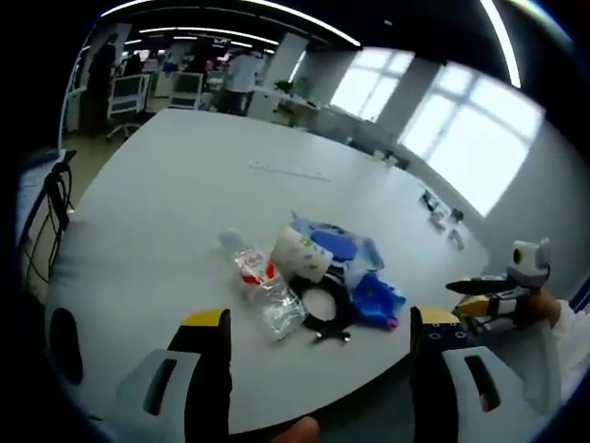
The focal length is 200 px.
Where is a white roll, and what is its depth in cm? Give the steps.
Position in the image: (296, 254)
Endpoints: (275, 244), (324, 274)
Apparent size = √((324 - 275)² + (274 - 244)²) = 57 px
True size ≈ 8.1 cm
Depth = focal length × true size / apparent size = 200 × 8.1 / 57 = 28.4 cm
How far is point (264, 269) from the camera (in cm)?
23.9
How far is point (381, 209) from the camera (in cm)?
69.7
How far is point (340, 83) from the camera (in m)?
3.626
